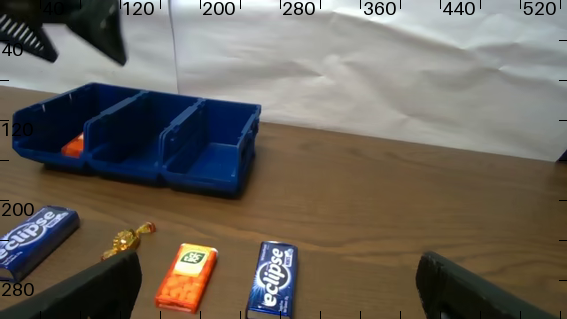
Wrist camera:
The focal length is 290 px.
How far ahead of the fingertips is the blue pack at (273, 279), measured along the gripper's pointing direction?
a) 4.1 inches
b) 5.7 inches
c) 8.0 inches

a

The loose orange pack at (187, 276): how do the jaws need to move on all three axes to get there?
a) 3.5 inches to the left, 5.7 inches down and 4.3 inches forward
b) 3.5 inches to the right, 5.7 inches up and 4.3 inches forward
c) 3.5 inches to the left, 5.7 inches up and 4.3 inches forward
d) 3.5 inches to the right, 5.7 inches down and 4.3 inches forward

a

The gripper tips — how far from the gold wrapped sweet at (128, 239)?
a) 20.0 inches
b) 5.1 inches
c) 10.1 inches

c

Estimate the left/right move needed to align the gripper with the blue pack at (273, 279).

0.4 inches to the left

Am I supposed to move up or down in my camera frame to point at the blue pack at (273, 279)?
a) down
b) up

a

